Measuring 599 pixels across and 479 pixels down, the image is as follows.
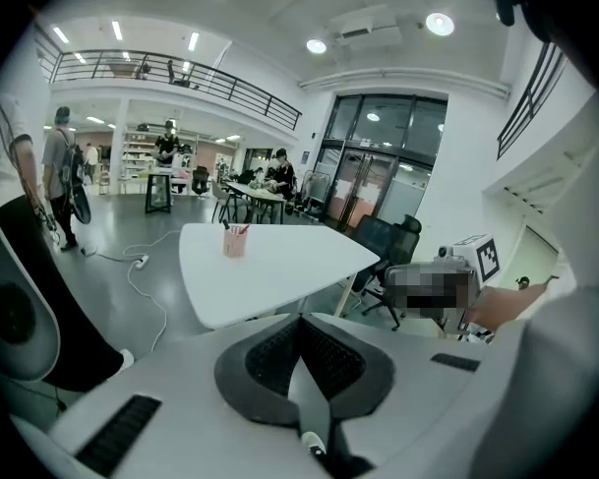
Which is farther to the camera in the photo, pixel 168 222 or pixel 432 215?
pixel 432 215

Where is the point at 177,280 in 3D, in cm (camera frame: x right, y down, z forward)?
(-116.0, 39.2, 115.9)

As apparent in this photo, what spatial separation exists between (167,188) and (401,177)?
528.1 cm

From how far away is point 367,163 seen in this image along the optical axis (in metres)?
3.763

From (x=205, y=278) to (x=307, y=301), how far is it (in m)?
1.242

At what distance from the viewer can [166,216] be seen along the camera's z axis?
7.010 ft

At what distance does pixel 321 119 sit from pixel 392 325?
18.846ft

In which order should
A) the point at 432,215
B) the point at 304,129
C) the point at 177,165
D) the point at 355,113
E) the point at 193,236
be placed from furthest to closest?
the point at 304,129 > the point at 355,113 > the point at 177,165 > the point at 432,215 > the point at 193,236

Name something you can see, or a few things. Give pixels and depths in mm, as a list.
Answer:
- holder [236, 242]: 519 mm

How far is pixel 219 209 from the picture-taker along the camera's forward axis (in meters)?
3.098

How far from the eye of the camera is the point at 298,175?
4922 mm

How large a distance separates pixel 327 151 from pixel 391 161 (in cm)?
214.6

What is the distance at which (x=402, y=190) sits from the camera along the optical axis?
128.12 inches

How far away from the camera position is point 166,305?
2.953ft

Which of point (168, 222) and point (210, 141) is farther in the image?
point (210, 141)

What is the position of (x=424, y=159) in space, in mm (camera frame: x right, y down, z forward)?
(3032, -1948, 2736)

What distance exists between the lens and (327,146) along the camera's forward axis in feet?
14.605

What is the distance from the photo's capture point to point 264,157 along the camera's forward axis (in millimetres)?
5437
